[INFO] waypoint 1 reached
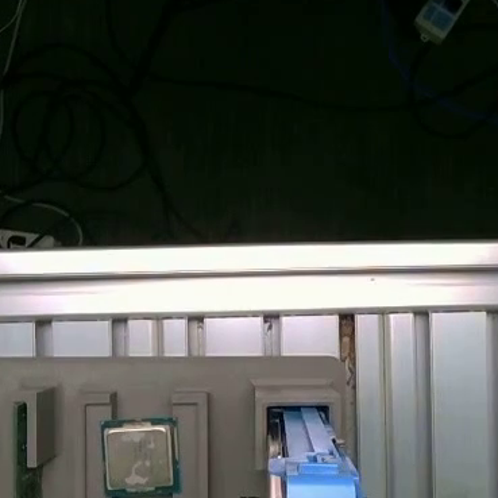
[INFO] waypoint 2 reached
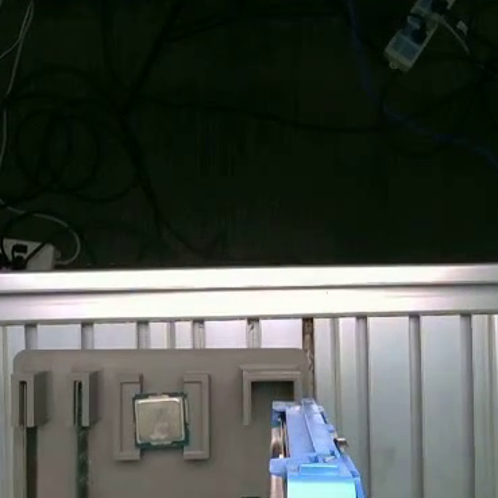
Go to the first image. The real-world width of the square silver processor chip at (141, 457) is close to thirty-six millimetres.
